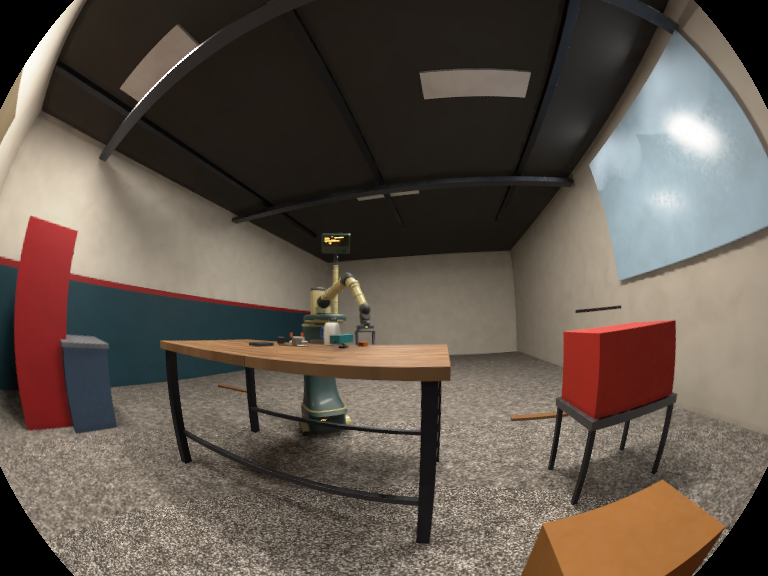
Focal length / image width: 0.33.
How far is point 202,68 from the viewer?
130.8 centimetres

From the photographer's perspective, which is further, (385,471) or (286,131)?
(286,131)

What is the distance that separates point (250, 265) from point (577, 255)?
252.58 inches

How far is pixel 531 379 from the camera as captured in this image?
3.436m

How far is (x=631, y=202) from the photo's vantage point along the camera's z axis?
1.753 metres

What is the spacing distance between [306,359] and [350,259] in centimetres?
790.0

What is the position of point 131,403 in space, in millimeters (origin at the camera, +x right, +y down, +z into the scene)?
(-2812, 1286, 1620)

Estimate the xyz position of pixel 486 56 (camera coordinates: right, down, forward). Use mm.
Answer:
(921, -2081, 1486)

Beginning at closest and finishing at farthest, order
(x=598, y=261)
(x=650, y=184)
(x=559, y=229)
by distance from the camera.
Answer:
(x=650, y=184) < (x=598, y=261) < (x=559, y=229)

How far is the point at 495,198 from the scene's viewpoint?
4.300 meters

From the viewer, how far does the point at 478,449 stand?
1.569 metres

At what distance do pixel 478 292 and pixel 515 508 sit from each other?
738.8 centimetres

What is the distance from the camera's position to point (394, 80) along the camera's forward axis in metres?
1.897

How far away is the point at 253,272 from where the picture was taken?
523.1 centimetres

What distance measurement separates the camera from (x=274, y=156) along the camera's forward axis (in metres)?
2.986

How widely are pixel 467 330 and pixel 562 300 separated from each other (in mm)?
3893

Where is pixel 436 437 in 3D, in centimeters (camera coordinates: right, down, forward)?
(18.3, 52.1, 77.2)

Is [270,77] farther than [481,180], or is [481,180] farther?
[481,180]

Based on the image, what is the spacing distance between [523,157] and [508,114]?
86.8 cm

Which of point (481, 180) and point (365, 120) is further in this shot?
point (481, 180)

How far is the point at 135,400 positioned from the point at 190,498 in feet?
6.898

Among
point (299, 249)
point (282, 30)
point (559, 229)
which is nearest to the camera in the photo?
point (282, 30)

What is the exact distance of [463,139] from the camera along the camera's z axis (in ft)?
9.083
